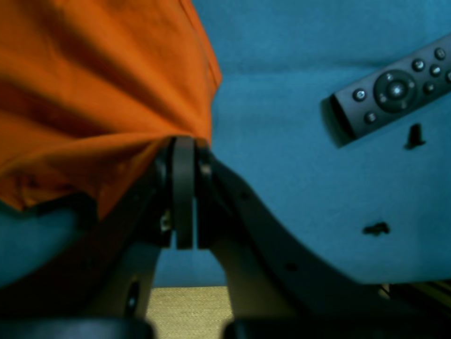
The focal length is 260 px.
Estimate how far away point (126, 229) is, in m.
0.070
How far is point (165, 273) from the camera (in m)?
0.203
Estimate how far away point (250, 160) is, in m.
0.201
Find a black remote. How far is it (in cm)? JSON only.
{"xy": [378, 99], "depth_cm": 18.6}
